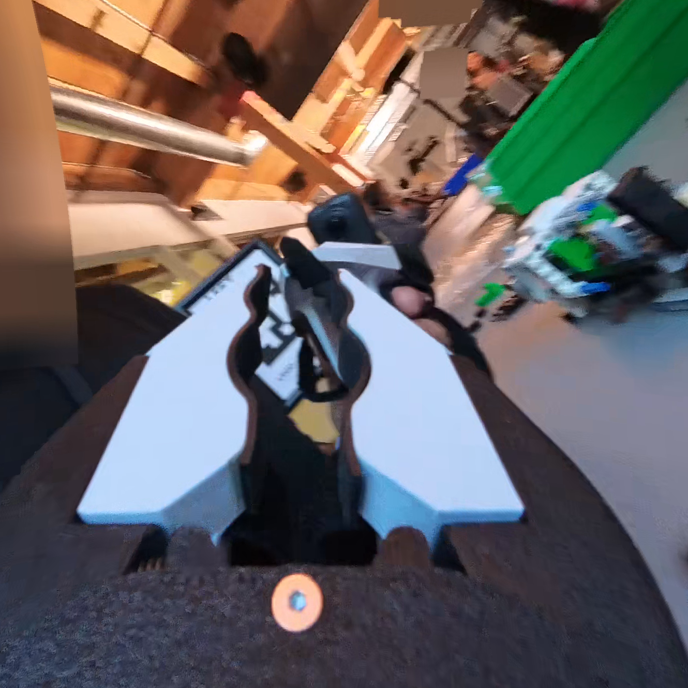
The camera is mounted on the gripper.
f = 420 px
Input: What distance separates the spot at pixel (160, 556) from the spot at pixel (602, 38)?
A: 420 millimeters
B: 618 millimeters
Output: B: 618 millimeters
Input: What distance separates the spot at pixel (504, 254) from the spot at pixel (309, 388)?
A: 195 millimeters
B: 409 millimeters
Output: B: 409 millimeters
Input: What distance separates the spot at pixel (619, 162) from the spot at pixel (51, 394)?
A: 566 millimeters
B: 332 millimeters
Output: A: 566 millimeters
